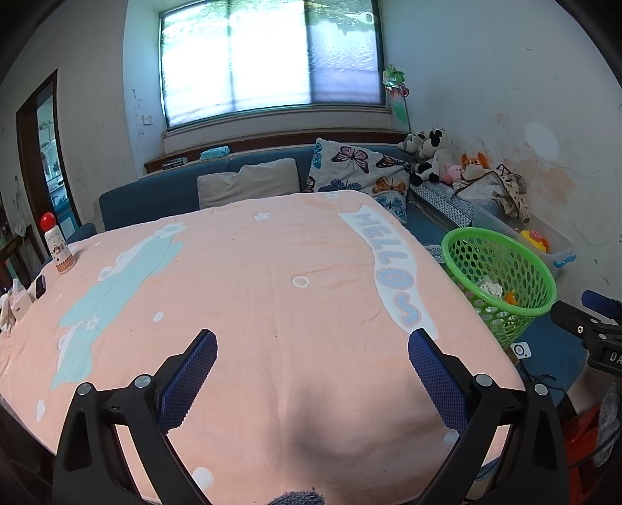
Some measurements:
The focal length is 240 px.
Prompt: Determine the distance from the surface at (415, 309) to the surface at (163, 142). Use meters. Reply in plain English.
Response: Taking depth into account, the surface at (415, 309) and the surface at (163, 142) are 2.302 m apart.

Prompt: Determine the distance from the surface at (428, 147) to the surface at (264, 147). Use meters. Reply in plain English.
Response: Taking depth into account, the surface at (428, 147) and the surface at (264, 147) are 1.068 m apart.

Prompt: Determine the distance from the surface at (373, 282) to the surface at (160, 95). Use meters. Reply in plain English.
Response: Taking depth into account, the surface at (373, 282) and the surface at (160, 95) are 2.396 m apart.

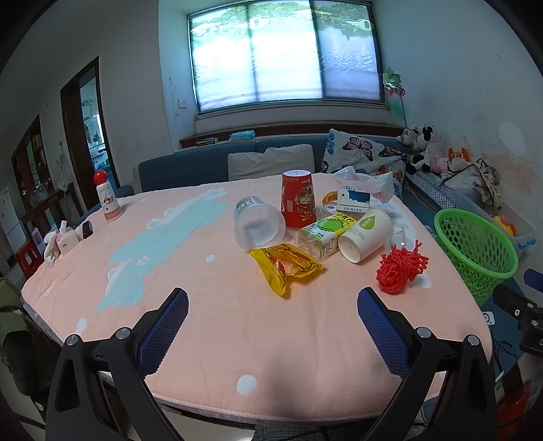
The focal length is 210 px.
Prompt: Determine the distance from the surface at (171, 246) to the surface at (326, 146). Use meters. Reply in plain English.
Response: Taking depth into account, the surface at (171, 246) and the surface at (326, 146) are 1.211 m apart.

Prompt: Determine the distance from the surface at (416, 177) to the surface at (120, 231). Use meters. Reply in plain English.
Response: Taking depth into account, the surface at (416, 177) and the surface at (120, 231) are 1.623 m apart.

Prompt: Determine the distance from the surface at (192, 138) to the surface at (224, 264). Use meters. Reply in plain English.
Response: Taking depth into account, the surface at (192, 138) and the surface at (224, 264) are 1.655 m apart.

